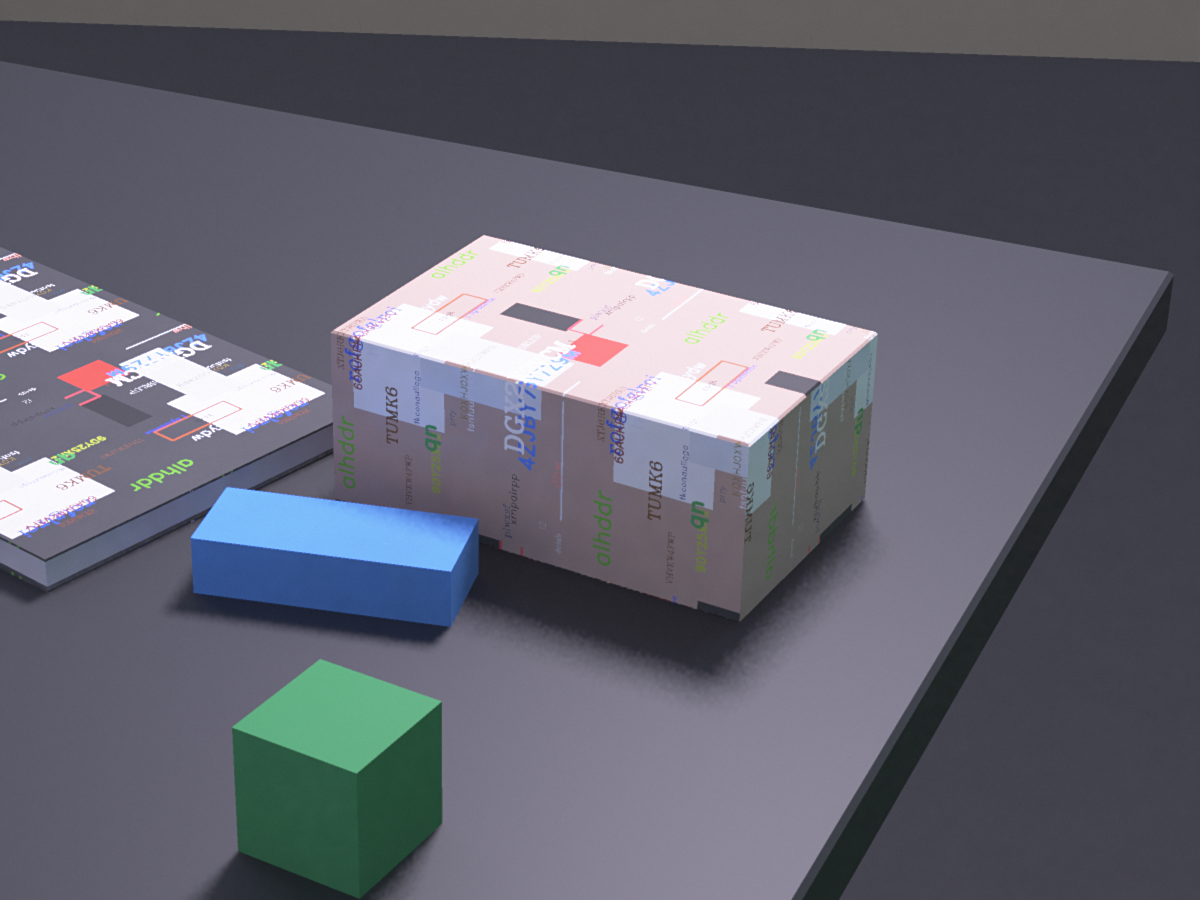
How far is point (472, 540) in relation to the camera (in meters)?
0.882

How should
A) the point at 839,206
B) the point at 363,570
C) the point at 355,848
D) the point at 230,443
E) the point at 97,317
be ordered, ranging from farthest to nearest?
the point at 839,206
the point at 97,317
the point at 230,443
the point at 363,570
the point at 355,848

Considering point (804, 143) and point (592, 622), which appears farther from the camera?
point (804, 143)

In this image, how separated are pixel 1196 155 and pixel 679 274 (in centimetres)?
255.5

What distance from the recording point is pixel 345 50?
12.574 feet

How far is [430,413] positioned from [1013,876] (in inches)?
52.20

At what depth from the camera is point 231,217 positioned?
1164mm

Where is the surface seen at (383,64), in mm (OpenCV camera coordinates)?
(-308, -548, 3783)

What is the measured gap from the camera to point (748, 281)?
1116 mm

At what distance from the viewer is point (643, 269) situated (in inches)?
44.27

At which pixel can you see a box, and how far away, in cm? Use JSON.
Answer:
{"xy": [606, 421], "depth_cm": 86.5}

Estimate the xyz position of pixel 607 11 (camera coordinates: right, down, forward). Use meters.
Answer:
(0.011, -0.638, 3.874)

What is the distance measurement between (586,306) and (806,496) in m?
0.105

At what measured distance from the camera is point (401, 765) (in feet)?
2.423

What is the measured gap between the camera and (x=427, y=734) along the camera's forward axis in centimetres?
74.7

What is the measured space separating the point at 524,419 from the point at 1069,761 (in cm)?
147.3

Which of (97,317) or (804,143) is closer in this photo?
(97,317)

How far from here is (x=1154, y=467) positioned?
2746 millimetres
